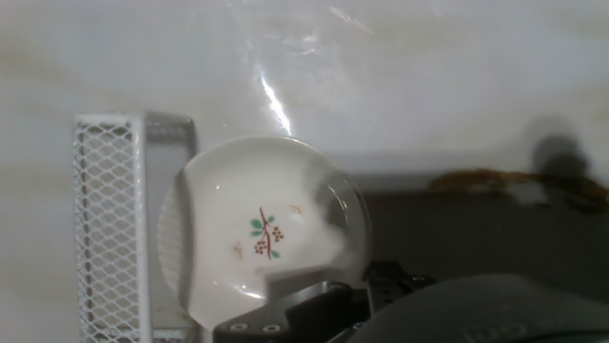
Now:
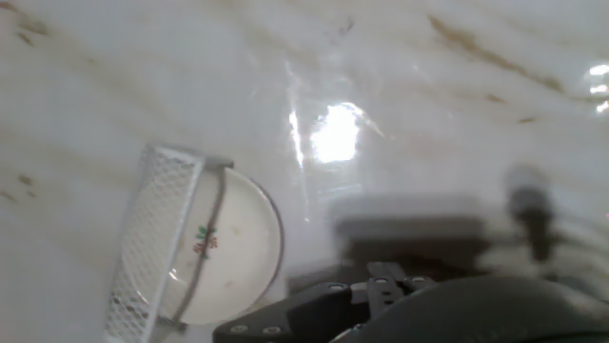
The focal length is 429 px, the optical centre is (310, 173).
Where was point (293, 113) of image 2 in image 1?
[251, 37]
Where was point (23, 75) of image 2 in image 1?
out of view
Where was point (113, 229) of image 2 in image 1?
[66, 248]
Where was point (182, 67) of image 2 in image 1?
[89, 15]
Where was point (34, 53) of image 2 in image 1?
out of view
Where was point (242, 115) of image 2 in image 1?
[186, 58]
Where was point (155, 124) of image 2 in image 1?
[77, 100]
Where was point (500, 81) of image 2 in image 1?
out of view
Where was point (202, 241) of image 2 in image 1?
[182, 232]
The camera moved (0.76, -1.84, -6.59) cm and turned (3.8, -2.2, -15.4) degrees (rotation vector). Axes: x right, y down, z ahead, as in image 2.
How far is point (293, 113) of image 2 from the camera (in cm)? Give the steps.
In image 1: (251, 37)
Lens distortion: small
Without the rotation = (251, 37) rotated by (-3.8, 2.2, 15.4) degrees = (302, 59)
Disparity in y = 59 - 113 = -54 px
Pixels from centre = 59 - 173 = -114 px
Depth = (focal length · move down - pixels from centre · move ahead) / disparity = (429 · (-1.84) - (-114) · (-6.59)) / (-54) = (-789.36 - 751.26) / (-54) = -1540.62 / (-54) = 28.5 cm
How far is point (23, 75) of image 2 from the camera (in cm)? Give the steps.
In image 1: out of view, so can't triangulate
Depth by eye ≈ 30.1 cm
